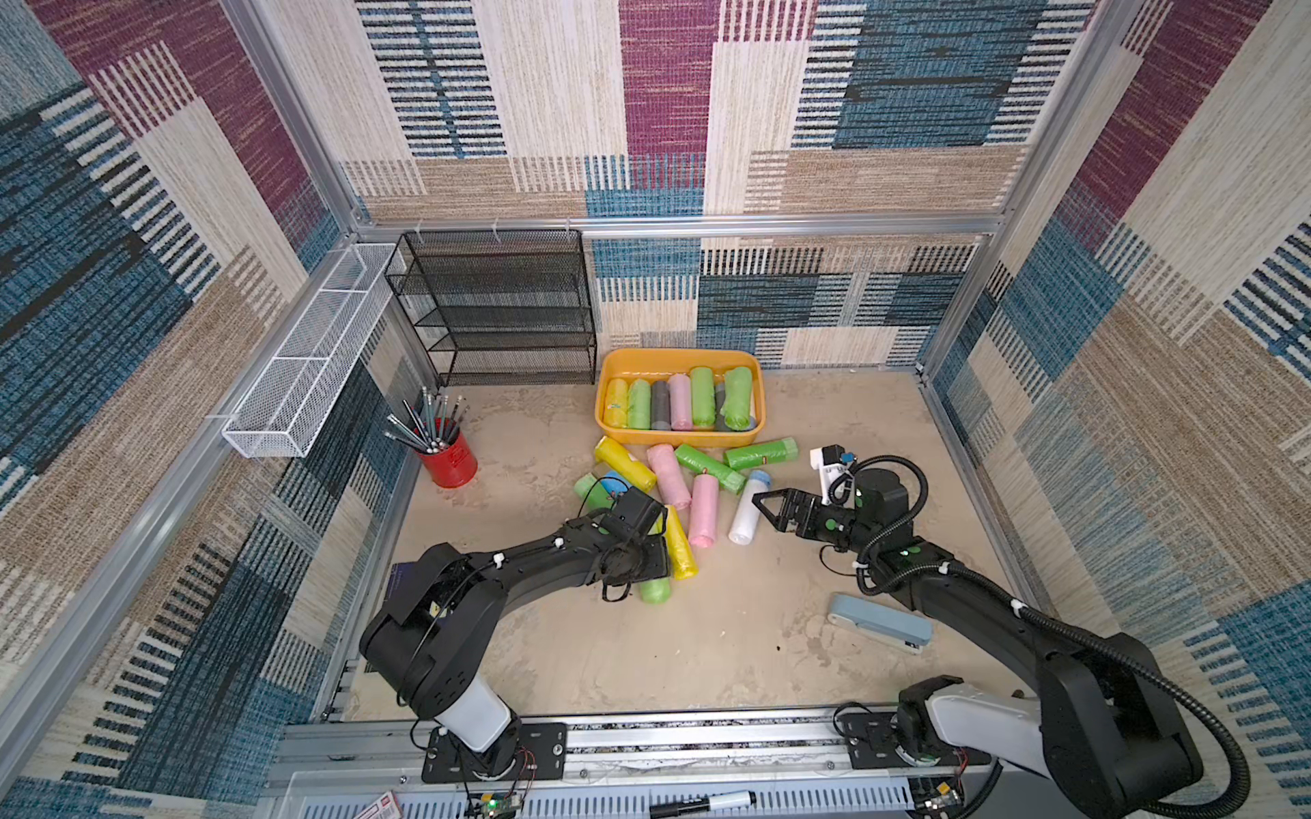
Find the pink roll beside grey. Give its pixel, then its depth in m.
(680, 383), 1.154 m
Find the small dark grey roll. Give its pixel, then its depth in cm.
(660, 391), 114.4 cm
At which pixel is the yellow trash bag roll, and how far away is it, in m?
(616, 398), 1.130 m
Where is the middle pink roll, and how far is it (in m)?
(705, 488), 0.994 m
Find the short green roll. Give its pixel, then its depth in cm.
(730, 478), 100.4 cm
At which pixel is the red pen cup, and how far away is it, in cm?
(453, 467), 107.7 cm
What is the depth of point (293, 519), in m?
0.795
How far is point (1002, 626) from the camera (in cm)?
50.8
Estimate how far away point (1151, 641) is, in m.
0.712
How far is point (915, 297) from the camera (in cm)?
111.7
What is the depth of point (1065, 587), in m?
0.868
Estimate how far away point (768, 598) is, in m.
0.896
